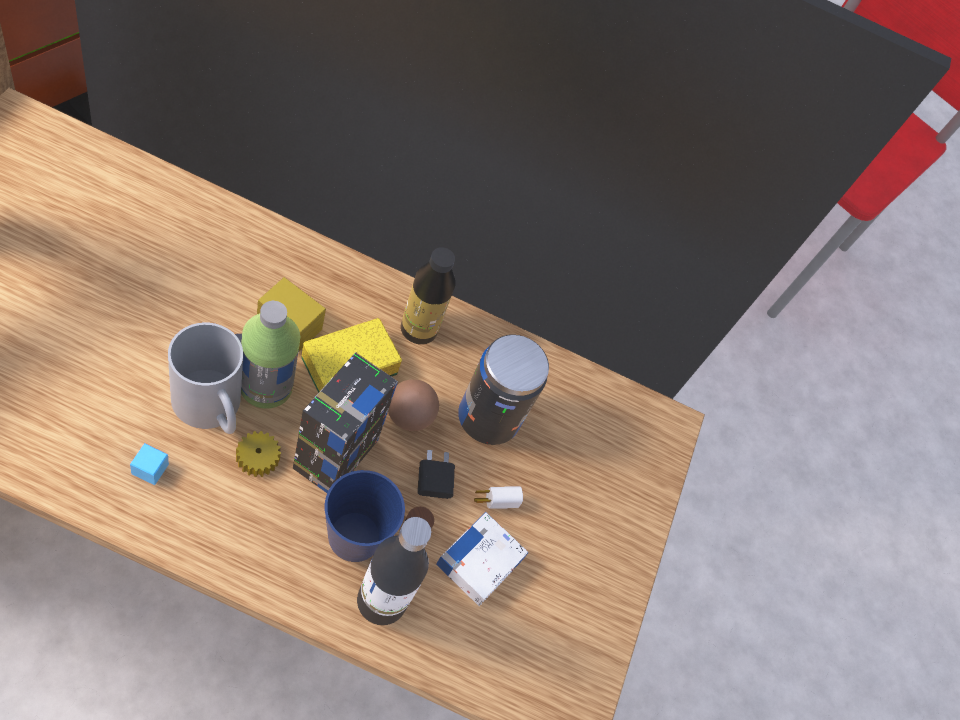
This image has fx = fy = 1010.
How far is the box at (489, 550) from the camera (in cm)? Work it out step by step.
Real span ≈ 8.9 cm
Endpoints: (457, 584), (507, 532)
Span in pixels = √((507 - 457)² + (584 - 532)²) = 72 px
Distance from the camera = focal length × real span / span in pixels = 1010 × 8.9 / 72 = 124.8 cm
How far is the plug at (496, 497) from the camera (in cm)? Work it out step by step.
Real span ≈ 6.1 cm
Endpoints: (474, 498), (522, 496)
Span in pixels = √((522 - 474)² + (498 - 496)²) = 48 px
Distance from the camera = focal length × real span / span in pixels = 1010 × 6.1 / 48 = 128.4 cm
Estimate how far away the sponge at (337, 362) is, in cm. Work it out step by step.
Real span ≈ 11.7 cm
Endpoints: (308, 372), (393, 344)
Span in pixels = √((393 - 308)² + (372 - 344)²) = 89 px
Distance from the camera = focal length × real span / span in pixels = 1010 × 11.7 / 89 = 132.8 cm
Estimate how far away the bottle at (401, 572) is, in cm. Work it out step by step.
Real span ≈ 5.8 cm
Endpoints: (372, 558), (421, 582)
Span in pixels = √((421 - 372)² + (582 - 558)²) = 55 px
Distance from the camera = focal length × real span / span in pixels = 1010 × 5.8 / 55 = 106.5 cm
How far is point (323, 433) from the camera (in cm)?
112.4
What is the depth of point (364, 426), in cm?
114.4
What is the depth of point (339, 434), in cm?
110.7
